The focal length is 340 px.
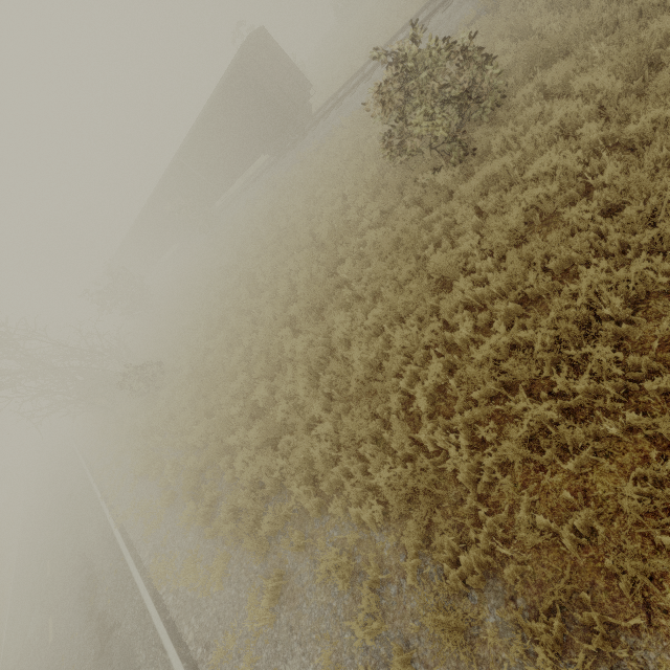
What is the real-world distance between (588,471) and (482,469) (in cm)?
125

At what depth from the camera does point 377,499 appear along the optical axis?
224 inches

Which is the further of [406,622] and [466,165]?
[466,165]

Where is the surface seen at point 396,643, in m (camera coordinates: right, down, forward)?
(0.78, 3.95, 4.29)

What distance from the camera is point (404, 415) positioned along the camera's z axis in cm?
613

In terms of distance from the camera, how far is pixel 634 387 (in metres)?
3.84

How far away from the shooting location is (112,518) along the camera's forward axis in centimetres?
1325

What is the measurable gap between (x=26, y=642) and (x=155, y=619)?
35.2 feet

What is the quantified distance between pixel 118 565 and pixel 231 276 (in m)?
12.6

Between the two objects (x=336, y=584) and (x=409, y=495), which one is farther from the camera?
(x=336, y=584)

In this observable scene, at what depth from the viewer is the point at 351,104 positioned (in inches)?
655

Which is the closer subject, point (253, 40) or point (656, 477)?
point (656, 477)

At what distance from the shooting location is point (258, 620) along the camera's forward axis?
19.1 ft

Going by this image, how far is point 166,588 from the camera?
847 centimetres

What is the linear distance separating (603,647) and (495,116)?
942 cm

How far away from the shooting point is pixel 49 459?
33531 mm

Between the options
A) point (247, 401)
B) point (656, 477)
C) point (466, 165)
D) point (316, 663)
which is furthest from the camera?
point (247, 401)

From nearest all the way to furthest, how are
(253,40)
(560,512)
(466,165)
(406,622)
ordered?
(560,512), (406,622), (466,165), (253,40)

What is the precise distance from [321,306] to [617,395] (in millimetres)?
7487
